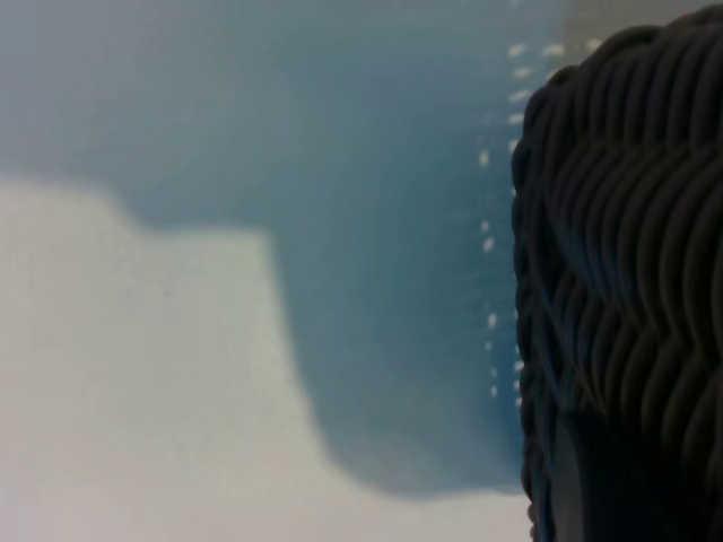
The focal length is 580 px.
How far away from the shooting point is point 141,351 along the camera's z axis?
0.153 metres

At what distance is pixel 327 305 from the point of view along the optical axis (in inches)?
6.41

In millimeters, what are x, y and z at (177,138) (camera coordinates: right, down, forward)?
(-44, -27, 135)

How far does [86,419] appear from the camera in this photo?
15.5 centimetres

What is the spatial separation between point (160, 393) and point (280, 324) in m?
0.037

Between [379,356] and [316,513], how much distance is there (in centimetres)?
6.0

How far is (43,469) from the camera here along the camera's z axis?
0.515ft

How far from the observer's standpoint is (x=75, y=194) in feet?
0.437

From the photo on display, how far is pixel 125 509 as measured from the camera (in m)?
0.170

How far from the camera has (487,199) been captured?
0.164 metres

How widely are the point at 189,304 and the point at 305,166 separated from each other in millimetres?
47

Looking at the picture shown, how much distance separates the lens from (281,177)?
0.479 ft

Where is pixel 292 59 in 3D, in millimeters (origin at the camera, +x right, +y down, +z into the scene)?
(-18, -46, 136)

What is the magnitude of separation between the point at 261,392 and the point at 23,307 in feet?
0.211

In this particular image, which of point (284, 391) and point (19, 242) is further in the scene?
point (284, 391)

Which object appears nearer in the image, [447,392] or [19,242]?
[19,242]

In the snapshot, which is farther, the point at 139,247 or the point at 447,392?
the point at 447,392

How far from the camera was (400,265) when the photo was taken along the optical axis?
165 mm

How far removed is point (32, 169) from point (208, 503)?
10.8 cm

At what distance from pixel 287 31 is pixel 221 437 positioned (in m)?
0.113

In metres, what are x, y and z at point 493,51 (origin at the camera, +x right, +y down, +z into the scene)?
(0.032, -0.052, 0.149)
